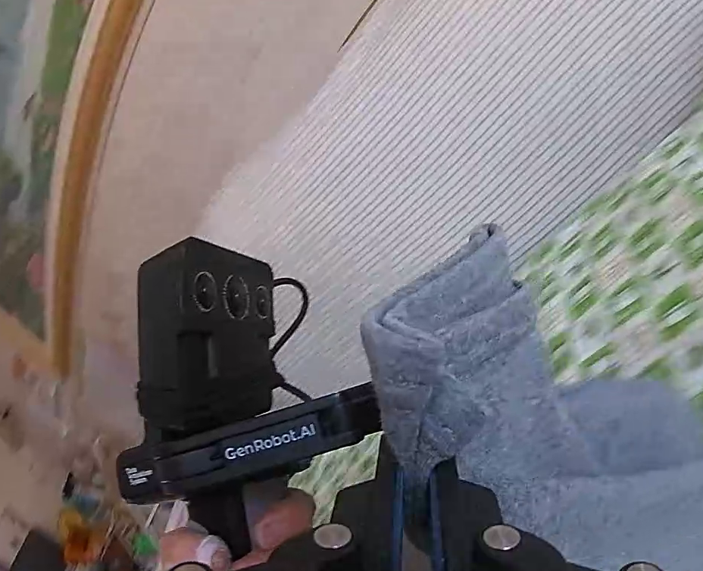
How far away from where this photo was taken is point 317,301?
740 mm

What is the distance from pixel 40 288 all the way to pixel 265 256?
3.433ft

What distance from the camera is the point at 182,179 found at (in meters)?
0.919

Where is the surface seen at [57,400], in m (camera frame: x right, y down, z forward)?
(-1.374, 0.484, 1.789)

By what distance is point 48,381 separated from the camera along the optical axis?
66.37 inches

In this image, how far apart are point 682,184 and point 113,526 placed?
297.2 cm

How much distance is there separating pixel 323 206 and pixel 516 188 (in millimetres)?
264

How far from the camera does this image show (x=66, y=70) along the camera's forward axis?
2.568 feet

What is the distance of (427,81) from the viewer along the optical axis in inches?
20.78

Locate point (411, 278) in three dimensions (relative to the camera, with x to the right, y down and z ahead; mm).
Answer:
(86, -11, 662)

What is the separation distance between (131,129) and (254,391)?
86.1 centimetres

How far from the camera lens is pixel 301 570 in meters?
0.068

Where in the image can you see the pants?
[492,385]

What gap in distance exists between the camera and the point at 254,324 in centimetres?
24.3

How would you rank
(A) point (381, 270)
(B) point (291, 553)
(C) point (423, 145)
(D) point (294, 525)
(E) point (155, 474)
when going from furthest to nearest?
(A) point (381, 270) → (C) point (423, 145) → (D) point (294, 525) → (E) point (155, 474) → (B) point (291, 553)

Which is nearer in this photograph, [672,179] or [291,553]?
[291,553]

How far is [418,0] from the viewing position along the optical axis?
50.0 centimetres

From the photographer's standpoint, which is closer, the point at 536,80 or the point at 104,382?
the point at 536,80
